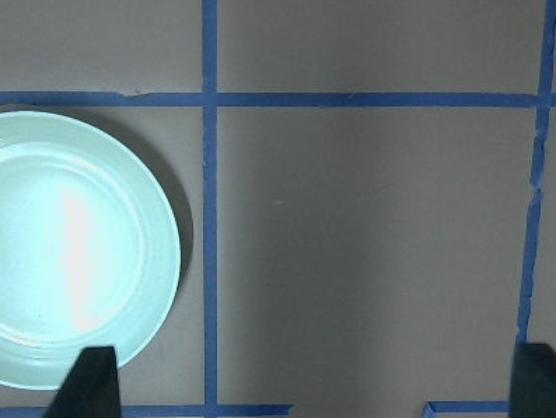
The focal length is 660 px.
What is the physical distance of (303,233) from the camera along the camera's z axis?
47.9 centimetres

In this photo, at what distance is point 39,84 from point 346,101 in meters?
0.21

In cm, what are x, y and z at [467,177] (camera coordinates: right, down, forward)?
(13.7, -2.3, 47.7)

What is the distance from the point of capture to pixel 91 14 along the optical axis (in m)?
0.44

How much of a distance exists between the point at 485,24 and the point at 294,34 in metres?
0.13

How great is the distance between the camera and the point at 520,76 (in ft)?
1.52

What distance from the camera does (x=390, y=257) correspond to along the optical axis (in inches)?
19.11

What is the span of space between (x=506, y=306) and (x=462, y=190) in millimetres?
97

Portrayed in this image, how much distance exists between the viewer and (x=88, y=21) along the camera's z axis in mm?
441

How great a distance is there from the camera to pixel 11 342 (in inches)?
18.71

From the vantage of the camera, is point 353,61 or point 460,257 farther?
point 460,257

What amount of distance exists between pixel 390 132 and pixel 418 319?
0.468 feet

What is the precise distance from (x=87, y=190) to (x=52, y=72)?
84 millimetres

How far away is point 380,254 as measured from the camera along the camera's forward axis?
0.48 m

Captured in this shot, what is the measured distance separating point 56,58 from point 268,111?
149mm

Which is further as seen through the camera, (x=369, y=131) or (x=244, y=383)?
(x=244, y=383)

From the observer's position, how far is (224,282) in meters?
0.48

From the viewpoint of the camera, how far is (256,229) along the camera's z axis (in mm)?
476

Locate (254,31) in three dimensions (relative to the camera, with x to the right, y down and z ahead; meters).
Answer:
(-0.016, -0.122, 0.448)

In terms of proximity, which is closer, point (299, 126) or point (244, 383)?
point (299, 126)

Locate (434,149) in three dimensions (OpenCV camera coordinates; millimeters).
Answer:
(112, -43, 471)
